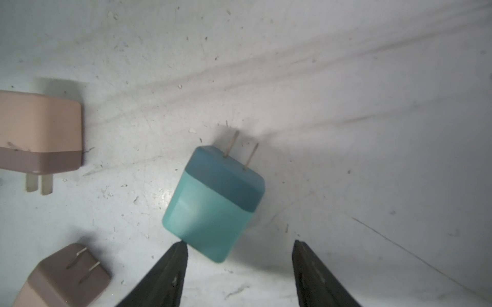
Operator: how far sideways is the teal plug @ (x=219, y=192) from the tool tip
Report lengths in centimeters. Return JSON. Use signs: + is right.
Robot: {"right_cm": -1.1}
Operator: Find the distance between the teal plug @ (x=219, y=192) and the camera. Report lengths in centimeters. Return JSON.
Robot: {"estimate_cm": 8.5}
